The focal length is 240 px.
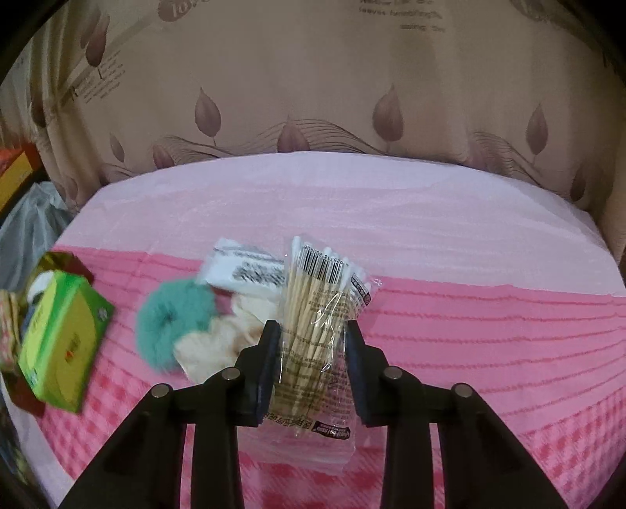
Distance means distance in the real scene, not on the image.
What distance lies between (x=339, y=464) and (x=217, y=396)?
0.101 meters

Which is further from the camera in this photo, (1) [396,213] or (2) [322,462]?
(1) [396,213]

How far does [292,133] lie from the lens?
1.039ft

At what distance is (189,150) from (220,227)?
0.239 meters

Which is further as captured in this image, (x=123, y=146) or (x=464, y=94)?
(x=123, y=146)

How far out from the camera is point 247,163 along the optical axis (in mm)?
330

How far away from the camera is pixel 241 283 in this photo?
17.0 centimetres

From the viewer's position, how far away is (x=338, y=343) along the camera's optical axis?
0.105 m

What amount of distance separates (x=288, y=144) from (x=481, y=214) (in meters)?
0.282

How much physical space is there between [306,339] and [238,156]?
1.116 ft

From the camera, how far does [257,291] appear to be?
0.548ft

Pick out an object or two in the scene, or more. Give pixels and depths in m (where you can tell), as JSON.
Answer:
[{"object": "cotton swab packet", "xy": [317, 313], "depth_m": 0.110}, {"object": "leaf-print curtain", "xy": [313, 78], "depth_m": 0.244}, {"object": "pink checked bed", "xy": [450, 243], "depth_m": 0.201}, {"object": "tissue pack", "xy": [63, 345]}]

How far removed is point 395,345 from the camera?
15.2cm

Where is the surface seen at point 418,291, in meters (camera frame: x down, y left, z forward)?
(0.021, -0.084, 0.175)

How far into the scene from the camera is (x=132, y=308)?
0.181 meters

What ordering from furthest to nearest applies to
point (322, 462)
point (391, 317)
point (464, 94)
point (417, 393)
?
point (464, 94) > point (391, 317) > point (322, 462) > point (417, 393)

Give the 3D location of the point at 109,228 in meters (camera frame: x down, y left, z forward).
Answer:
(-0.059, 0.332, 0.290)

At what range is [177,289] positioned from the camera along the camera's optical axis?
0.168 m
